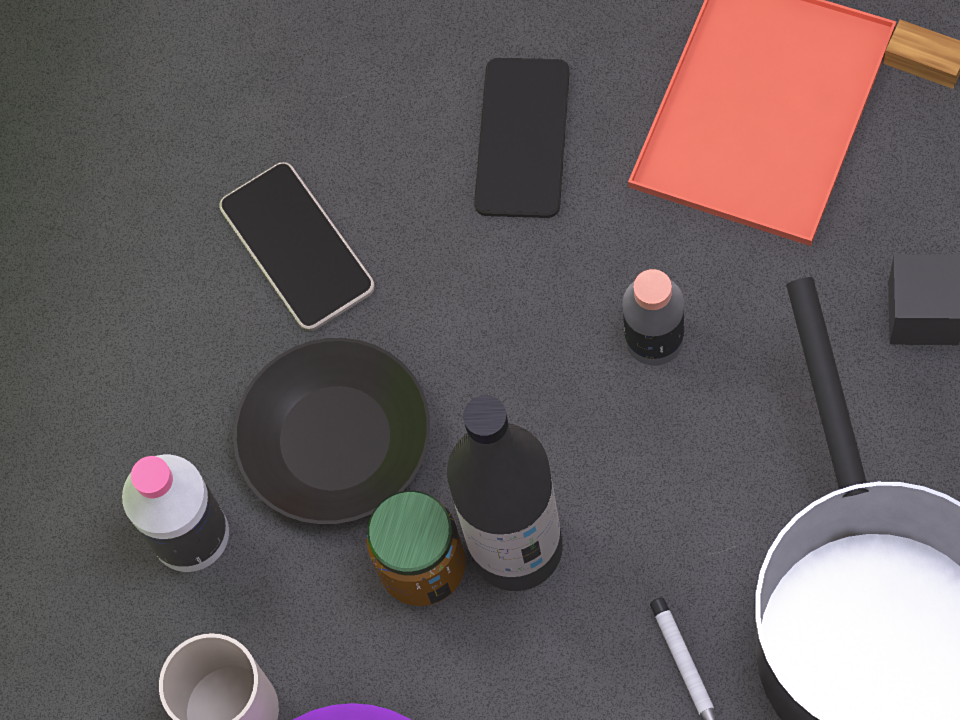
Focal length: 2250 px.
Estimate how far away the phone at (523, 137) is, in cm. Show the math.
Physical size ≈ 7.5 cm
Endpoints: (480, 134), (564, 140)
Apparent size = √((564 − 480)² + (140 − 134)²) = 84 px
Distance = focal length × physical size ÷ apparent size = 2250 × 7.5 ÷ 84 = 200.9 cm
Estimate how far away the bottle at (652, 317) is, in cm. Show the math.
Physical size ≈ 4.8 cm
Endpoints: (623, 317), (683, 317)
Apparent size = 683 − 623 = 60 px
Distance = focal length × physical size ÷ apparent size = 2250 × 4.8 ÷ 60 = 180.0 cm
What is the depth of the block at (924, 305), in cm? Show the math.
Physical size ≈ 7.6 cm
Endpoints: (924, 254), (924, 344)
Apparent size = 344 − 254 = 90 px
Distance = focal length × physical size ÷ apparent size = 2250 × 7.6 ÷ 90 = 190.0 cm
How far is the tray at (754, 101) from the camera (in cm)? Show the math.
Physical size ≈ 16.6 cm
Endpoints: (675, 70), (851, 139)
Apparent size = √((851 − 675)² + (139 − 70)²) = 189 px
Distance = focal length × physical size ÷ apparent size = 2250 × 16.6 ÷ 189 = 197.6 cm
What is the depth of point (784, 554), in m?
1.749
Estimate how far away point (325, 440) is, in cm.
188.0
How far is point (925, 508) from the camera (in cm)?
173.4
